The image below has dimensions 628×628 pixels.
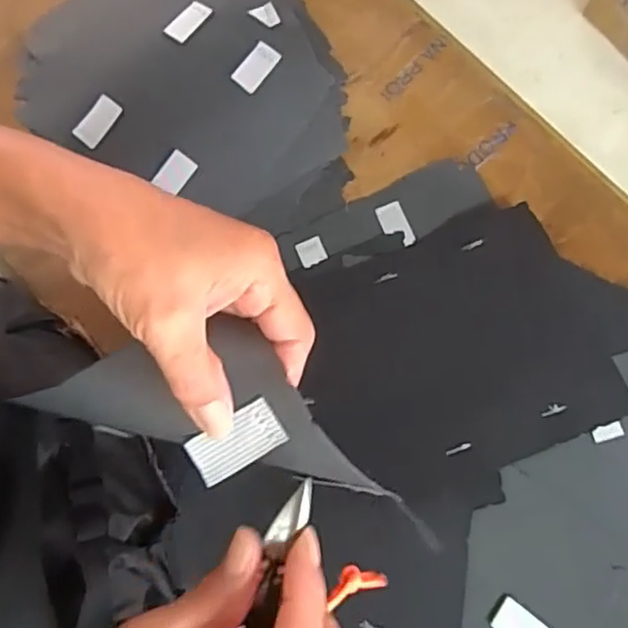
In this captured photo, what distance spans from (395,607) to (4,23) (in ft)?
1.892

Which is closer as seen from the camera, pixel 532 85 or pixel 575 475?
pixel 575 475

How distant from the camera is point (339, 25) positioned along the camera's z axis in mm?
506

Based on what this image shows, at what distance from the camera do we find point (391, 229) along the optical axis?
481mm

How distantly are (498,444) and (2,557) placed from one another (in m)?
0.292

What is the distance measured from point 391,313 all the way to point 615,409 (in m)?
0.159

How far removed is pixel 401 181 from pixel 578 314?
16.4cm

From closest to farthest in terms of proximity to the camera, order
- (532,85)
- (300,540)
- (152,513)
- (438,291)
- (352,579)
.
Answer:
(300,540) < (352,579) < (152,513) < (438,291) < (532,85)

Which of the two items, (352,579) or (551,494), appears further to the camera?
(551,494)

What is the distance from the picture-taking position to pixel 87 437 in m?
0.381

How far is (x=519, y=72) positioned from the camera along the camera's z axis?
19.88 inches

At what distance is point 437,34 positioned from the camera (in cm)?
50.6

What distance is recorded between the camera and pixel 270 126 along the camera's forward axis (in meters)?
0.453

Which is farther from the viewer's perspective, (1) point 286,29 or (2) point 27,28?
(2) point 27,28

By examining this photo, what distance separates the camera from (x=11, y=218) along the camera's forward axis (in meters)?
0.243

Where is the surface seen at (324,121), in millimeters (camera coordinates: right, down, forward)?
(10, -152, 466)

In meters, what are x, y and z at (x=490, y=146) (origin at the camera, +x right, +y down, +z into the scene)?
(0.143, -0.138, 0.486)

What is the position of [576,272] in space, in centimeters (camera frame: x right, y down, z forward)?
(19.2, -3.5, 45.2)

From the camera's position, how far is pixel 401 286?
462mm

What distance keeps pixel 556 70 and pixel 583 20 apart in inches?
1.92

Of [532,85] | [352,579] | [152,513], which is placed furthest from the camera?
[532,85]

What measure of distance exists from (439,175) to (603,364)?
0.598 feet

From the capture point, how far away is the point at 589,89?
496 millimetres
